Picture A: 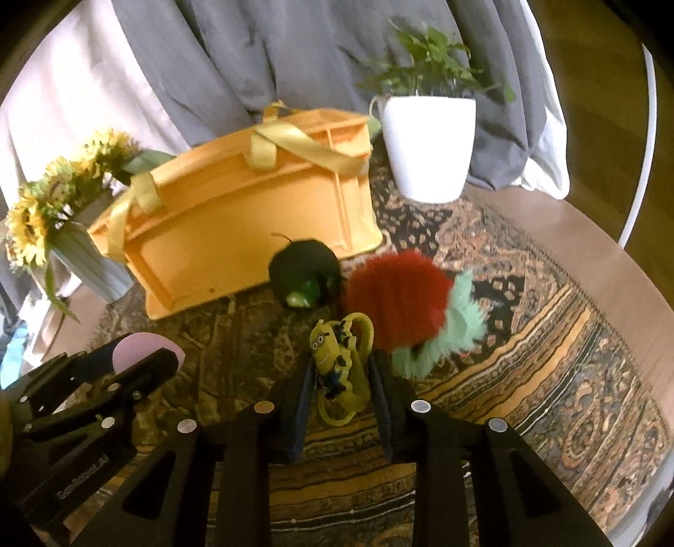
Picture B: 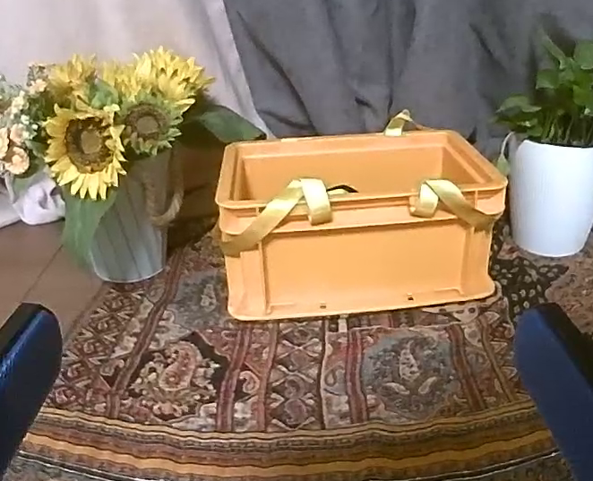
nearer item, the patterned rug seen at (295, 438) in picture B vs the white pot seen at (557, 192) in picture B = patterned rug
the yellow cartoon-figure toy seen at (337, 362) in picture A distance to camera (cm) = 11
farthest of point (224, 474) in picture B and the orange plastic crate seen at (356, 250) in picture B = orange plastic crate seen at (356, 250) in picture B
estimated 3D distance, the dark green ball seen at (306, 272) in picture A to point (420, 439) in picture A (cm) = 16
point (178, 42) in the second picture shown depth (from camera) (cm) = 69
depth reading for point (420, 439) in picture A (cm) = 7
